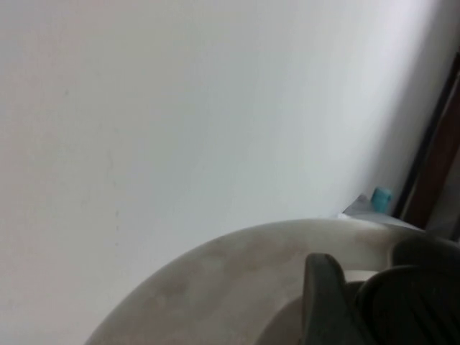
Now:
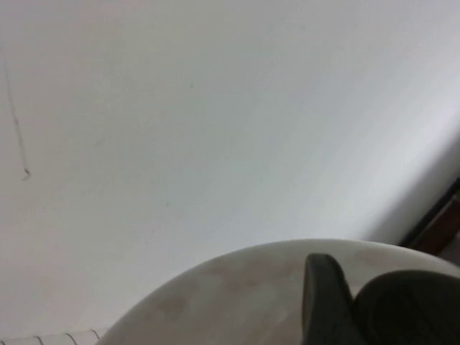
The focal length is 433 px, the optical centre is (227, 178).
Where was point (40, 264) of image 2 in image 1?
[11, 324]
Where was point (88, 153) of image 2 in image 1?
out of view
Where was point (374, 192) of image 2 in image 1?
[351, 115]
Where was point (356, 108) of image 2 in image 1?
[282, 45]
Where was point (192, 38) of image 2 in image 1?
[40, 56]
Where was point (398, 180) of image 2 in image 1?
[373, 92]
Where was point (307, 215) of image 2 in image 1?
[287, 166]
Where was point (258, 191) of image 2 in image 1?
[214, 167]
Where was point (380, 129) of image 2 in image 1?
[322, 53]
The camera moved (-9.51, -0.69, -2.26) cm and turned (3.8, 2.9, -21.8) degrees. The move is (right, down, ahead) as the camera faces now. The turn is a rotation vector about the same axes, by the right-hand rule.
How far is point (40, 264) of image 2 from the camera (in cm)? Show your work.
In image 1: (11, 324)
Lens distortion: small
Corrected for the turn = (11, 324) rotated by (-3.8, -2.9, 21.8) degrees = (-68, 261)
Parallax in x = -68 - 40 = -108 px
Pixels from centre = -68 - 227 = -295 px
Depth = (focal length * move right - pixels from centre * move ahead) / parallax = (433 * (-9.51) - (-295) * (-2.26)) / (-108) = (-4117.83 - 666.7) / (-108) = -4784.53 / (-108) = 44.3 cm
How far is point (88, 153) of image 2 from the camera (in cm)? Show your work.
In image 1: out of view, so can't triangulate
Depth: about 38.7 cm
